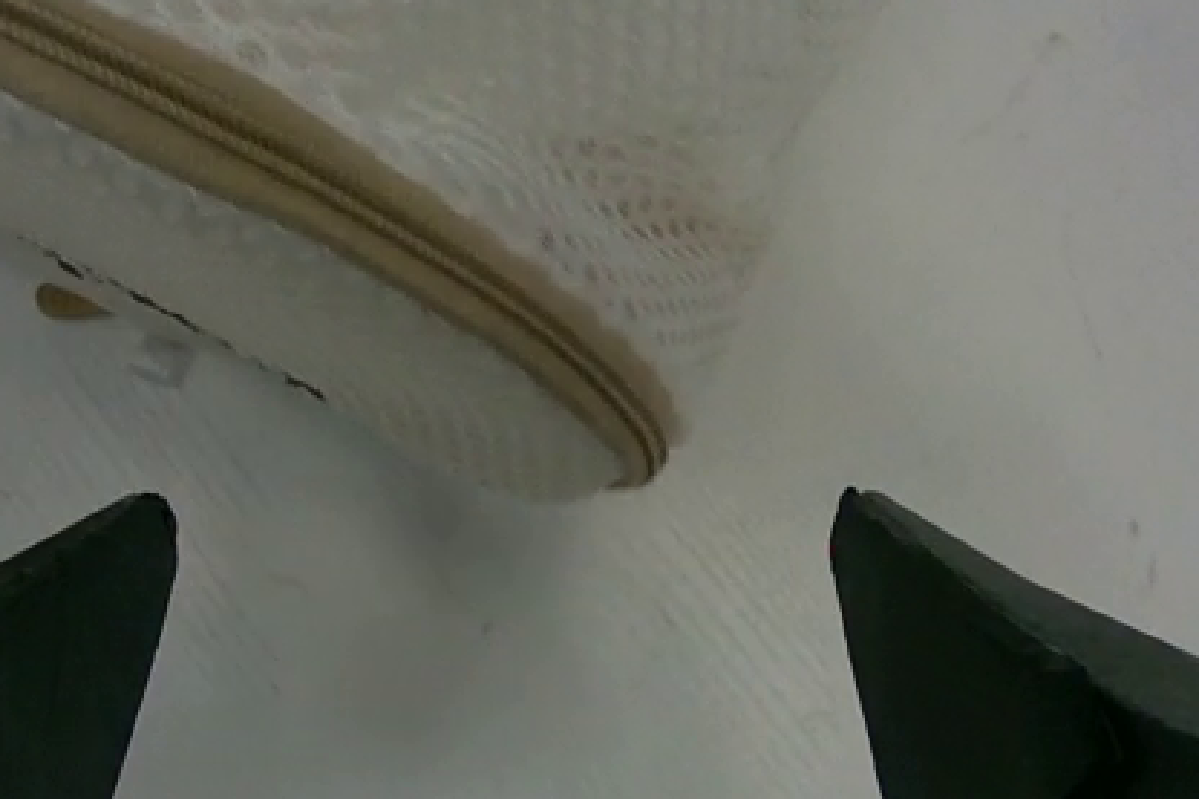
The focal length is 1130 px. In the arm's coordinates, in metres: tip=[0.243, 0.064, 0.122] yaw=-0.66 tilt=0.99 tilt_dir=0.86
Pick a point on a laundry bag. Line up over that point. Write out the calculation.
Laundry bag: at (364, 7)
Going straight down, the gripper lands at: (496, 522)
Gap right in the picture ≈ -0.018 m
Gap up in the picture ≈ 0.057 m
Picture right, in the arm's axes = (cos(yaw), sin(yaw)) = (cos(-0.66), sin(-0.66)) = (0.790, -0.613)
Picture up, in the arm's axes = (-sin(yaw), cos(yaw)) = (0.613, 0.790)
Move = gap right × picture right + gap up × picture up = -0.018 × (0.790, -0.613) + 0.057 × (0.613, 0.790) = (0.021, 0.056) m
Goal = tip + move = (0.243, 0.064) + (0.021, 0.056) = (0.264, 0.120) m
Length of the move = √(0.021² + 0.056²) = 0.060 m
Lined up before moving (within 0.02 m)? 0.060 ≥ 0.02, so no
